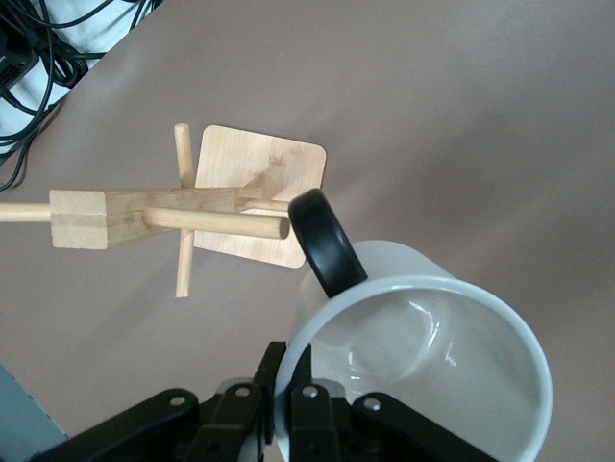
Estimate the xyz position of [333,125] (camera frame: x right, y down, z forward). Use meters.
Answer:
(0.030, -0.139, 0.473)

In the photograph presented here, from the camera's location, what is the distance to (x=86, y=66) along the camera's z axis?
1.604 feet

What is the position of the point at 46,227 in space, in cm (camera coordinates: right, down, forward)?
(-37.4, -1.0, 52.2)

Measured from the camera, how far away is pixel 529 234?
0.47 metres

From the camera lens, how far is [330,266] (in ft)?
0.41

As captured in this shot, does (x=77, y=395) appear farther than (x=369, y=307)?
Yes

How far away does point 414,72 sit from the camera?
457mm

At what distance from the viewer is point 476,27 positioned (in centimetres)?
44.5

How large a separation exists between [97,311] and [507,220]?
57.5 cm

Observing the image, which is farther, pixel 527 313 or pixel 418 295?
pixel 527 313

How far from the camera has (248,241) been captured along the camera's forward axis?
0.49 m

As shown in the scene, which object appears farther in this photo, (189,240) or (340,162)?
(340,162)

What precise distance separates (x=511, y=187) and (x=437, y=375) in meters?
0.35

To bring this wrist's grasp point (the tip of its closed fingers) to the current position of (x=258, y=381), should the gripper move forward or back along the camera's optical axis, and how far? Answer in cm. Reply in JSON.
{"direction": "back", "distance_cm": 3.7}

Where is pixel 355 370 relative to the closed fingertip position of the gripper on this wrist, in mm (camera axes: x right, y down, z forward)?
(35, 13, 44)

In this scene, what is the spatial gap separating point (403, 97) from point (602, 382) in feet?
1.49

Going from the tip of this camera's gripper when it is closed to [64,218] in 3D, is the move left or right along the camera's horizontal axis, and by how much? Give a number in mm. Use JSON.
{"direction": "left", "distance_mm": 95}

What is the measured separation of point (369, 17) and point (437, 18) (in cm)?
8.2

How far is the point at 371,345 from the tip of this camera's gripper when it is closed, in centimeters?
6.1

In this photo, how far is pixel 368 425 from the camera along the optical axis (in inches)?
4.10

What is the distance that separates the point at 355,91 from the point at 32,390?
63.7 centimetres

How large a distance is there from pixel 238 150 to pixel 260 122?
4.6 cm

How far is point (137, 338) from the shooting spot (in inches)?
20.94

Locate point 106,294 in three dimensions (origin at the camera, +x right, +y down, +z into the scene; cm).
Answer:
(-29.2, 8.4, 52.8)

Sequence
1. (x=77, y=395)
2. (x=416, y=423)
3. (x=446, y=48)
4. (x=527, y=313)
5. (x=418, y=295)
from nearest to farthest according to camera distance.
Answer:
(x=416, y=423), (x=418, y=295), (x=446, y=48), (x=527, y=313), (x=77, y=395)

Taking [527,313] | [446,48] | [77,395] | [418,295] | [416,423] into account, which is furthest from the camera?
[77,395]

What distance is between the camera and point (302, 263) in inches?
19.20
